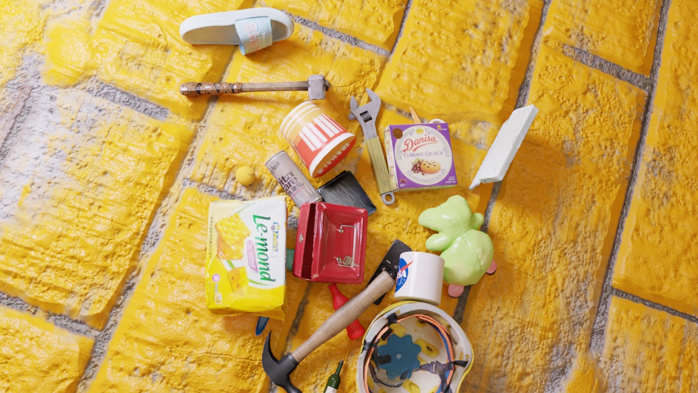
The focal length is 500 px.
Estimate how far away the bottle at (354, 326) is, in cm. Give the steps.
Opposite edges: (330, 284), (358, 338)
Real size parallel to the image plane ≈ 12.4 cm
Apparent size = √((358 − 330)² + (338 − 284)²) = 61 px
Distance = focal length × real size / apparent size = 500 × 12.4 / 61 = 101.6 cm
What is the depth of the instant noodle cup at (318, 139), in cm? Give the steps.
Opposite edges: (289, 112), (339, 162)
Real size parallel to the image plane ≈ 15.0 cm
Apparent size = √((339 − 289)² + (162 − 112)²) = 71 px
Distance = focal length × real size / apparent size = 500 × 15.0 / 71 = 105.6 cm
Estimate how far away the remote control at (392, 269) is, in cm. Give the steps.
Opposite edges: (408, 246), (374, 303)
Real size parallel to the image plane ≈ 14.4 cm
Apparent size = √((408 − 374)² + (303 − 246)²) = 66 px
Distance = focal length × real size / apparent size = 500 × 14.4 / 66 = 109.1 cm
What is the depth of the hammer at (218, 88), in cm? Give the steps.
Opposite edges: (180, 86), (329, 86)
Real size parallel to the image plane ≈ 32.0 cm
Apparent size = 329 − 180 = 149 px
Distance = focal length × real size / apparent size = 500 × 32.0 / 149 = 107.4 cm
